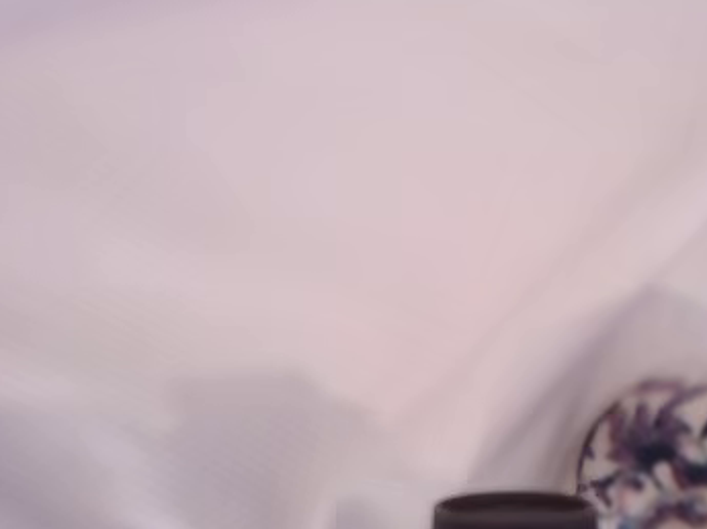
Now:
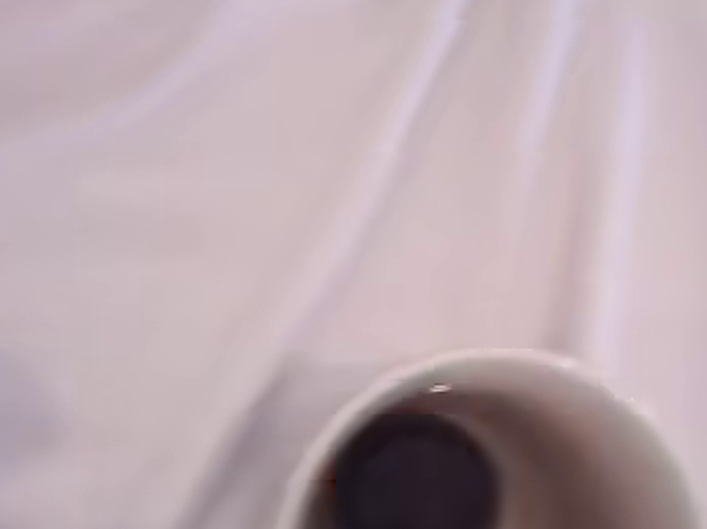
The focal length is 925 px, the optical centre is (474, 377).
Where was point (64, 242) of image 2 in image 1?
[430, 78]
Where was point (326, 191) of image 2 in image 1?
out of view
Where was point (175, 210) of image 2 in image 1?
[557, 76]
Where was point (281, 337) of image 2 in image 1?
[631, 260]
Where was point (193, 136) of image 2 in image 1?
out of view
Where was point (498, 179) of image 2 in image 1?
out of view
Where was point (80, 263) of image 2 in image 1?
[442, 109]
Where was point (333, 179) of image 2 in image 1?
out of view
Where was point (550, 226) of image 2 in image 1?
out of view
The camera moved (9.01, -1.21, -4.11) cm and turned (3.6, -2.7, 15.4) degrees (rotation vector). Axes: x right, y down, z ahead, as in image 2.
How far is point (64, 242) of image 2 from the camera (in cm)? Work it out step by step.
Same point in image 1: (430, 78)
Lens distortion: small
Corrected for the turn = (430, 78) rotated by (-3.6, 2.7, -15.4) degrees = (405, 157)
Shift in x = 405 − 64 = 341 px
Pixels from centre = 405 − 474 = -69 px
Depth = (focal length × move right − pixels from centre × move ahead) / shift = (925 × 9.01 − (-69) × (-4.11)) / 341 = (8334.25 − 283.59) / 341 = 8050.66 / 341 = 23.6 cm
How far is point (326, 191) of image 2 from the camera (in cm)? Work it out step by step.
Same point in image 1: out of view, so can't triangulate
Depth by eye ≈ 25.5 cm
